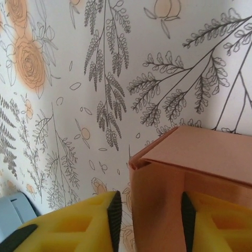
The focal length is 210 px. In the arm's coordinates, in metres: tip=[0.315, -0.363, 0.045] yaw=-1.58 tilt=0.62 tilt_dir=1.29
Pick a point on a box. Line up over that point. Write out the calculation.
Box: pixel (229, 158)
Where the gripper would land: (151, 201)
Gap right in the image ~ 0.031 m
Gap up in the image ~ 0.030 m
Image right, in the arm's axes = (cos(yaw), sin(yaw)) = (cos(-1.58), sin(-1.58)) = (-0.009, -1.000)
Image up, in the arm's axes = (-sin(yaw), cos(yaw)) = (1.000, -0.009)
Move = gap right * image right + gap up * image up = 0.031 * (-0.009, -1.000) + 0.030 * (1.000, -0.009) = (0.030, -0.031) m
Goal = tip + move = (0.315, -0.363) + (0.030, -0.031) = (0.345, -0.394) m
Length of the move = sqrt(0.030**2 + (-0.031)**2) = 0.043 m
Lined up before the move (within 0.02 m)? 0.043 >= 0.02, so no
